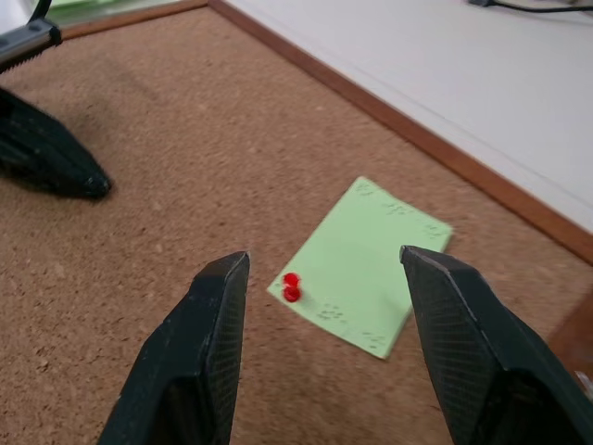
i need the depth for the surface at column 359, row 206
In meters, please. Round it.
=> approximately 0.18 m
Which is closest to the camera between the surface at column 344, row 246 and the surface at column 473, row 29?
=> the surface at column 344, row 246
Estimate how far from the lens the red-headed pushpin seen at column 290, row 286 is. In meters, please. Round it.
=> approximately 0.14 m
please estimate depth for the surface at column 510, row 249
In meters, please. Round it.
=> approximately 0.17 m
